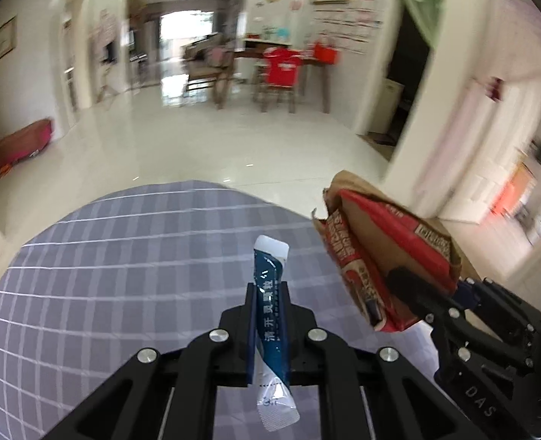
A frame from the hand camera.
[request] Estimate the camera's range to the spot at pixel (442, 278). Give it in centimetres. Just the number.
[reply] 10.0
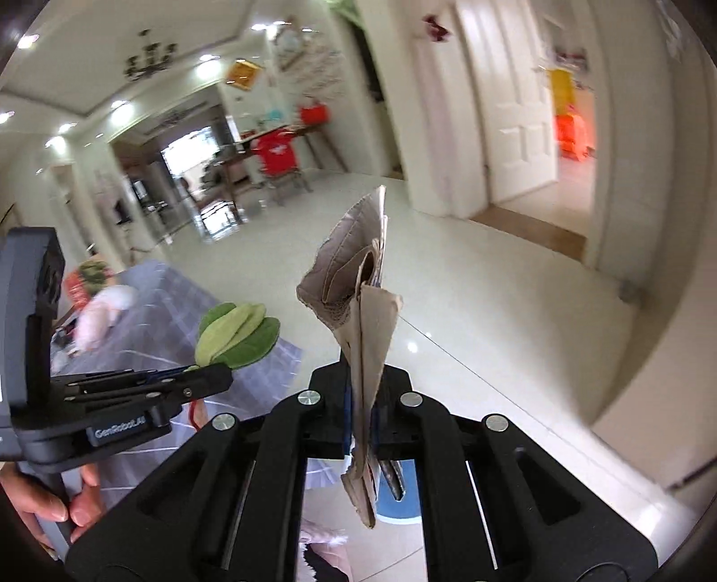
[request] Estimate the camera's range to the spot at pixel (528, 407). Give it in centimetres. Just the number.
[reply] 63.0
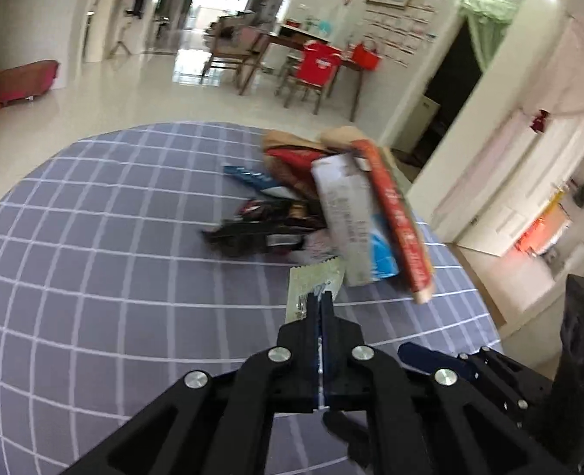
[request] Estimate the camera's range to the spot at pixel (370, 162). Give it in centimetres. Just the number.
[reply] 18.8
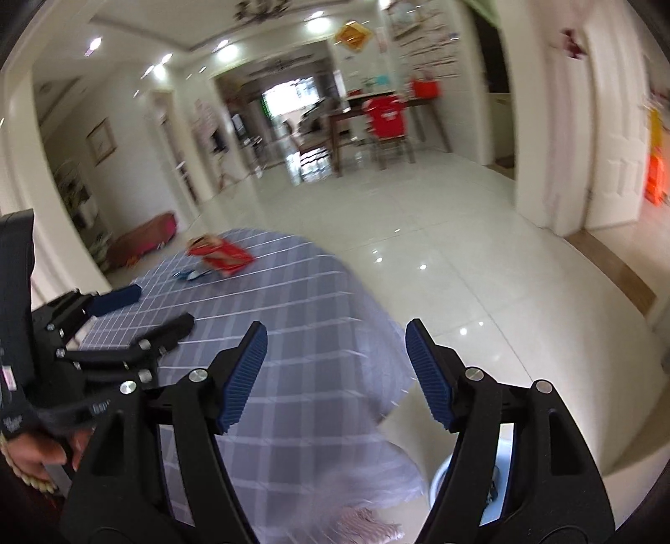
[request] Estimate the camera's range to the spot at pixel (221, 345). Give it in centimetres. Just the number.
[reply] 23.6
